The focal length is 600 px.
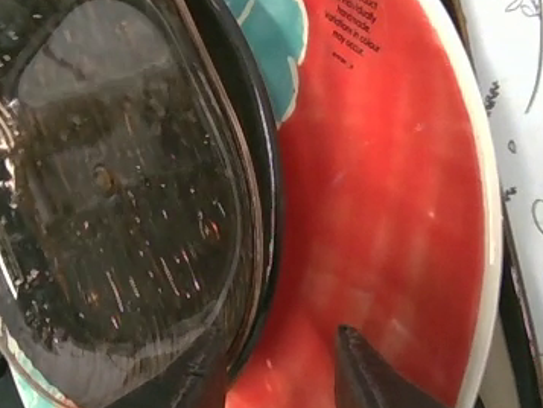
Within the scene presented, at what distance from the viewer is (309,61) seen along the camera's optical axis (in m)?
0.168

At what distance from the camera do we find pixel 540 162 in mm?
152

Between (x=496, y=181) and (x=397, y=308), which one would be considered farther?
(x=397, y=308)

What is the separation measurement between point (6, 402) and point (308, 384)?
0.241m

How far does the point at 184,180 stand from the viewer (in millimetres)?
160

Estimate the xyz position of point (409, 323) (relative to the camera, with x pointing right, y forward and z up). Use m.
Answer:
(0.034, 0.143, -0.029)

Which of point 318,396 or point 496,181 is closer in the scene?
point 496,181

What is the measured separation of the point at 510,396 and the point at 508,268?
0.102ft

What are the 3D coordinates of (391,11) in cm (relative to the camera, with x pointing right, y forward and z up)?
(2.8, 14.1, 4.4)

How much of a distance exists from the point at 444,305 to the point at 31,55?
5.69 inches

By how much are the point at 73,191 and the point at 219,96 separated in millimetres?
74

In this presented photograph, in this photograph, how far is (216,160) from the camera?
150 mm

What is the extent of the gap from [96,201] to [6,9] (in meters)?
0.063

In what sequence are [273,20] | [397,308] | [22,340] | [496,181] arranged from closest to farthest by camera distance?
1. [496,181]
2. [397,308]
3. [273,20]
4. [22,340]

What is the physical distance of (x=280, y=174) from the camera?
139mm

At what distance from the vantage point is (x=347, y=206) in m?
0.161

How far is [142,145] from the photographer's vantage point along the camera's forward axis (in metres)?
0.170

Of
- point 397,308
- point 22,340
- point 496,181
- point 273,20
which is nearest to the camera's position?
point 496,181

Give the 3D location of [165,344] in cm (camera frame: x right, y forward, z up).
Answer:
(-3.1, 16.9, -4.0)

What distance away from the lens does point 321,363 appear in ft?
0.547

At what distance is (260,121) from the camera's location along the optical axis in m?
0.137

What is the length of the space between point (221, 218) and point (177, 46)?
0.142 ft

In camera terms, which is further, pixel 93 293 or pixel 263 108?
pixel 93 293
